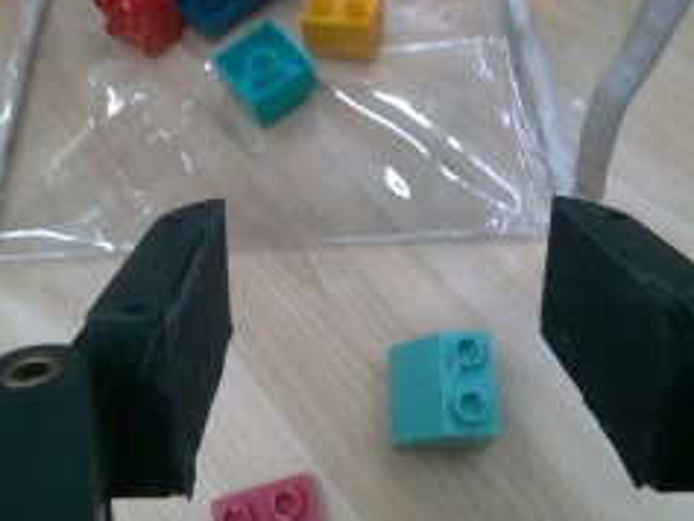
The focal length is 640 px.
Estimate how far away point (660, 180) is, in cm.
25.0
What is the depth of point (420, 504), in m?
0.200
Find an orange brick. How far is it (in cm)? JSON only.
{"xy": [344, 13], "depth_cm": 27.5}
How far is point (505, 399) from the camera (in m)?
0.214
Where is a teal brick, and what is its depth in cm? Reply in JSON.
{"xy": [443, 387], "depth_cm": 18.9}
